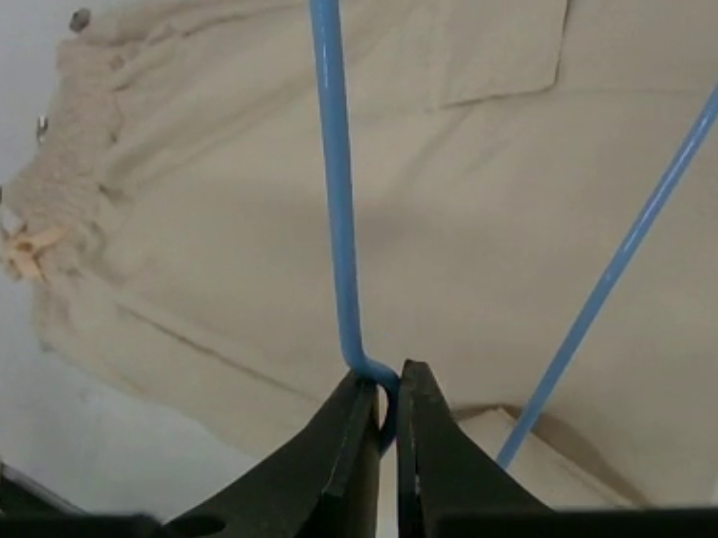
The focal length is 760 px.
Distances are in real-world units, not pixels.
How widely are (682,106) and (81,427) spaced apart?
48.7 centimetres

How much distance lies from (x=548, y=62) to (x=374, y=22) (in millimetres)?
107

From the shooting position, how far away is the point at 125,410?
0.553m

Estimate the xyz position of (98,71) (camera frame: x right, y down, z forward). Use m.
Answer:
(-0.183, -0.139, 0.552)

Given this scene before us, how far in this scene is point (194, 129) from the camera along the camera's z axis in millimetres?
458

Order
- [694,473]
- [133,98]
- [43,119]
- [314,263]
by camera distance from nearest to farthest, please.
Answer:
1. [694,473]
2. [314,263]
3. [133,98]
4. [43,119]

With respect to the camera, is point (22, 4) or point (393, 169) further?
point (22, 4)

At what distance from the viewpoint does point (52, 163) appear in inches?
22.99

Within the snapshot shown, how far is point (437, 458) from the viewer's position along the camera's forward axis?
0.093 m

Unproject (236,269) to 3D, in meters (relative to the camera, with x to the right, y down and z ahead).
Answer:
(-0.071, 0.000, 0.449)

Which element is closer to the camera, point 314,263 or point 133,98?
point 314,263

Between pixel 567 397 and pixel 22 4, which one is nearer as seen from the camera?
pixel 567 397

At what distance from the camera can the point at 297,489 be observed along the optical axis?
0.085 m

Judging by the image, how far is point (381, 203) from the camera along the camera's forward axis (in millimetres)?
364

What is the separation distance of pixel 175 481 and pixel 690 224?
37.5 centimetres

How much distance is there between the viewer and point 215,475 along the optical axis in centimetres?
49.0

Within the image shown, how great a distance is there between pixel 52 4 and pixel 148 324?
10.79 inches

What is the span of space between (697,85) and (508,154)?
0.267 ft

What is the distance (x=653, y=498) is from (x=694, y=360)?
0.062 metres

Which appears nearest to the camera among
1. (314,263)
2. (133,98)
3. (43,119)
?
(314,263)

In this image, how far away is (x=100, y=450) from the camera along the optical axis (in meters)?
0.574

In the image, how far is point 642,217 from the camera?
29.8 cm

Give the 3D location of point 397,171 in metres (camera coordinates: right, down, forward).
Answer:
(0.019, -0.046, 0.358)
